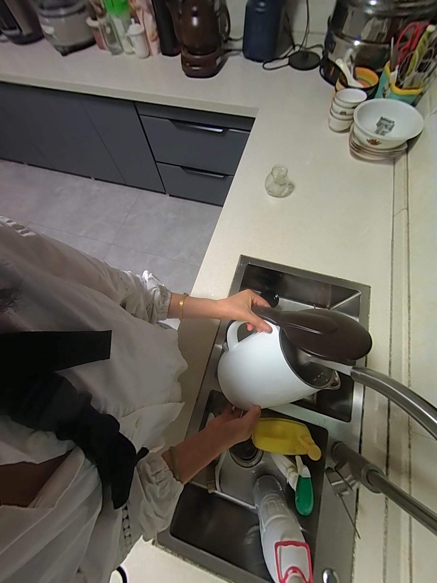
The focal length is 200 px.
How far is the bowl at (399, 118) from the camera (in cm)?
72.9
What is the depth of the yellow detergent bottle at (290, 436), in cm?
48.6
